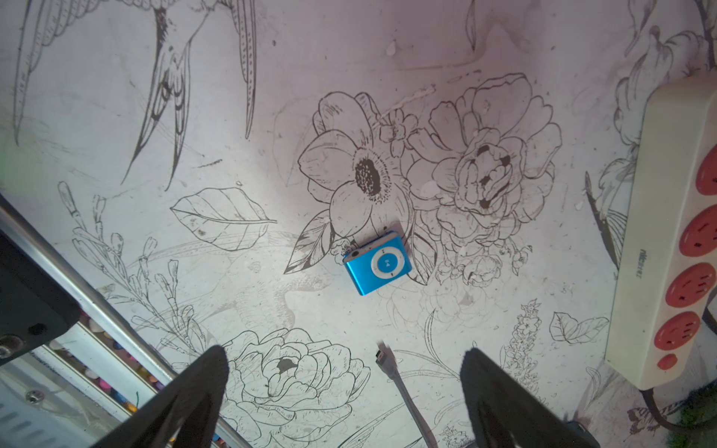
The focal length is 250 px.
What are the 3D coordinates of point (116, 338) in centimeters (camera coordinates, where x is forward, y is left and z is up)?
(17.2, 15.8, -7.7)

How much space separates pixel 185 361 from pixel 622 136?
345 millimetres

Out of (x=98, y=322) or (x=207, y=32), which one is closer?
(x=207, y=32)

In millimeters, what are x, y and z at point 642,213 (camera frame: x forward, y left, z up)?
(185, -219, 4)

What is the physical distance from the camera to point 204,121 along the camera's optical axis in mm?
134

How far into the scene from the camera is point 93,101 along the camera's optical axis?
125 millimetres

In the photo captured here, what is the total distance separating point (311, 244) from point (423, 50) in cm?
12.5

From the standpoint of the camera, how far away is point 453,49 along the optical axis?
0.456 feet

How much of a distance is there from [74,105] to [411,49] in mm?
174

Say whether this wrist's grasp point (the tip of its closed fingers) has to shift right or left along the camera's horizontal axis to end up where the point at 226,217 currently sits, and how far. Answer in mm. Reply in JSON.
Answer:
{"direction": "left", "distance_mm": 74}

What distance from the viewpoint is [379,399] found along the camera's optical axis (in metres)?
0.231

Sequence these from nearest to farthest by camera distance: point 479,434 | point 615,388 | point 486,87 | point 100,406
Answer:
point 479,434 < point 486,87 < point 100,406 < point 615,388

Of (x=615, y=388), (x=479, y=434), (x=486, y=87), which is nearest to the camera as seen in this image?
(x=479, y=434)

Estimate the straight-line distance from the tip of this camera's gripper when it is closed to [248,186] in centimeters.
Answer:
10.5

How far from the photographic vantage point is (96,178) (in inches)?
5.38

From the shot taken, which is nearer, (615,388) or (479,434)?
(479,434)

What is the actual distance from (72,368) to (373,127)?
0.256m

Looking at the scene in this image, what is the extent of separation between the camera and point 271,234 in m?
0.162

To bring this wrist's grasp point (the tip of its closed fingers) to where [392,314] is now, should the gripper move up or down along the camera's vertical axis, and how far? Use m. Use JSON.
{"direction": "down", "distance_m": 0.020}

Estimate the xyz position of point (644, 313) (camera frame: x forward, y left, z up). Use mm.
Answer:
(205, -243, -72)

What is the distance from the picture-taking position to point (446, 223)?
0.176m

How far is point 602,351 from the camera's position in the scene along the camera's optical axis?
0.827 feet

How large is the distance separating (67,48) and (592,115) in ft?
0.966

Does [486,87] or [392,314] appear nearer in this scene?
[486,87]

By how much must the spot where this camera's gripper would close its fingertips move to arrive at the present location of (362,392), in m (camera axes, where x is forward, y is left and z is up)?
(0.129, -0.014, -0.094)

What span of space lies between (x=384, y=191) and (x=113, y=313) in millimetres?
193

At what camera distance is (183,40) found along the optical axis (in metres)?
0.122
